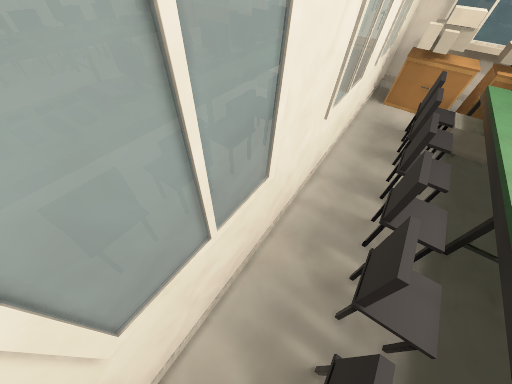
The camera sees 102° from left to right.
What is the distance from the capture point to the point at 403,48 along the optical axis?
14.513ft

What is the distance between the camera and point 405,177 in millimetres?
1719

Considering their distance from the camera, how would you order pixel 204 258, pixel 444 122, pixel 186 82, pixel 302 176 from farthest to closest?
pixel 444 122, pixel 302 176, pixel 204 258, pixel 186 82

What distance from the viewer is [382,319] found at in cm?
122.4

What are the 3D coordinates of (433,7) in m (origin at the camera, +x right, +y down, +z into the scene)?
(3.306, -3.436, 3.860)

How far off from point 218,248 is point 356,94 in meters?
2.717

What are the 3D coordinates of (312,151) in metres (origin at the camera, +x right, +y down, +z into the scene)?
(0.565, -0.405, 2.073)

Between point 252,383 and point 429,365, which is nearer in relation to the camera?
point 252,383

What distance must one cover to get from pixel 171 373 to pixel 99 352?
99.1 cm

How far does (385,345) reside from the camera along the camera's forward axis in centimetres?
148.9

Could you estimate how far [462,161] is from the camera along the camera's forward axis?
301.6 centimetres

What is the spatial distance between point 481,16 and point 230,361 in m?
5.031

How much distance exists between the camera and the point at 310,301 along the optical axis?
169.1cm

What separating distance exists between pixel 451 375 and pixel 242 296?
153.9 centimetres

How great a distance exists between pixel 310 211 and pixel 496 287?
172.2cm

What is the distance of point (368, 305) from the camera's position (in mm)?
1216

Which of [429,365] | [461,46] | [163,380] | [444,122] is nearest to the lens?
[163,380]

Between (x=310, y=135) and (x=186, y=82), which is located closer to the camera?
(x=186, y=82)

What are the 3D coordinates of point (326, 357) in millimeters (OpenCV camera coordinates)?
(497, 1166, 1460)

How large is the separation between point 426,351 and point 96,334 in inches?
61.53

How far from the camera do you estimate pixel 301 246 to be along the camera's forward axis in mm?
2006

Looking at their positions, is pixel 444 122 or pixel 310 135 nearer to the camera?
pixel 310 135

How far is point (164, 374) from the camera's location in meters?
1.359
